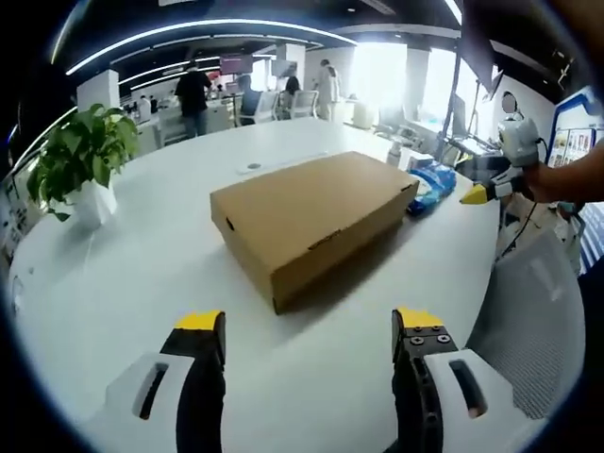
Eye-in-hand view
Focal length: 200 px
From the camera's point of view, is the spot at [351, 261] or the spot at [405, 293] farther away?
Answer:
The spot at [351, 261].
From the camera's point of view, is the spot at [254, 107] or the spot at [384, 82] farther away?
Answer:
The spot at [384, 82].
From the camera's point of view, is the spot at [416, 117] or the spot at [412, 235] farther away?
Answer:
The spot at [416, 117].
How far into the scene is the spot at [247, 240], counting from the camera?
Answer:
18.2 cm.
